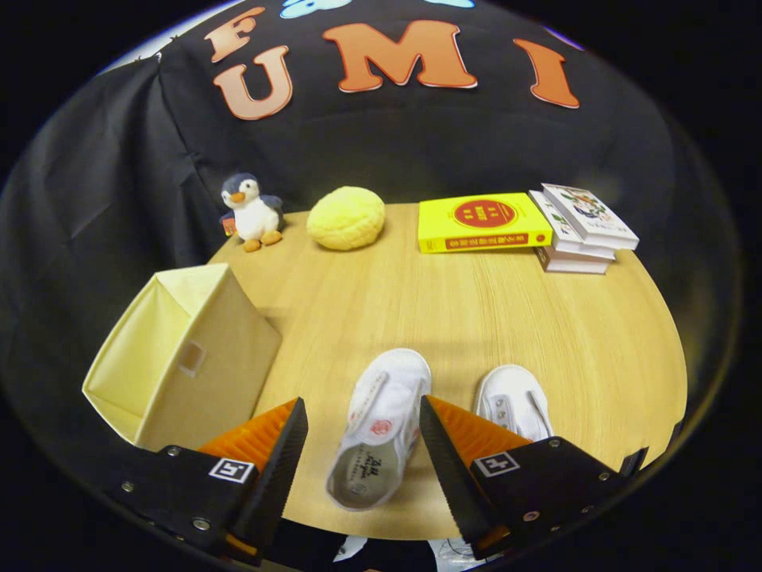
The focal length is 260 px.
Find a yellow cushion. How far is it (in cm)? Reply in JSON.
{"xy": [348, 211], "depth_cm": 47.5}
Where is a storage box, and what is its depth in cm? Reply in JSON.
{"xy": [171, 386], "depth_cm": 19.2}
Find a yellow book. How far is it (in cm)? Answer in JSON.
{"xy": [482, 221], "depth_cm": 44.8}
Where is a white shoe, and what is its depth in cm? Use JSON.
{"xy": [510, 403], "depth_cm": 21.7}
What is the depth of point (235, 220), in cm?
59.7
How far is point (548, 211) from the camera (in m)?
0.422
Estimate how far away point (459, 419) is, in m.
0.109
